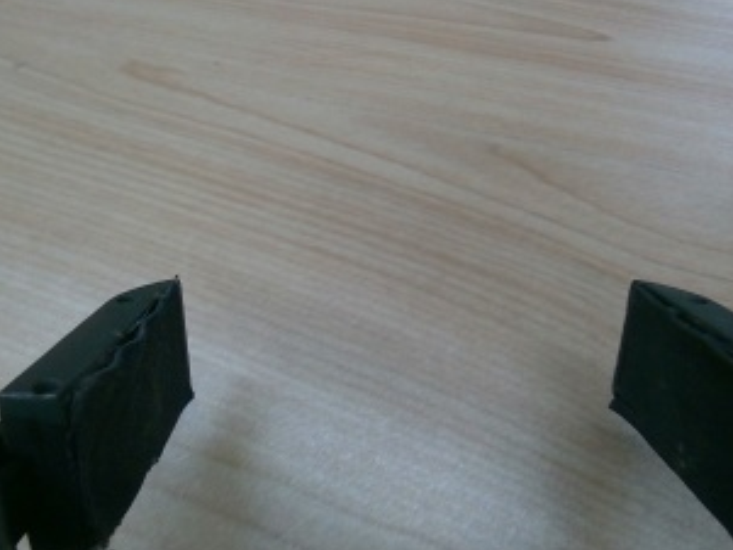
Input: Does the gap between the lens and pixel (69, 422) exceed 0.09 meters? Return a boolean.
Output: false
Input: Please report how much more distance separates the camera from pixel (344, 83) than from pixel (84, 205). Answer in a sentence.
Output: Pixel (344, 83) is more remote from the camera than pixel (84, 205) by 0.021 meters.
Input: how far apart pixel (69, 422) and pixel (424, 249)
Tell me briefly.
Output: Straight-line distance, pixel (69, 422) to pixel (424, 249): 0.088 meters.
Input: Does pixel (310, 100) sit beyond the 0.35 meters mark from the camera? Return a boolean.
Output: false
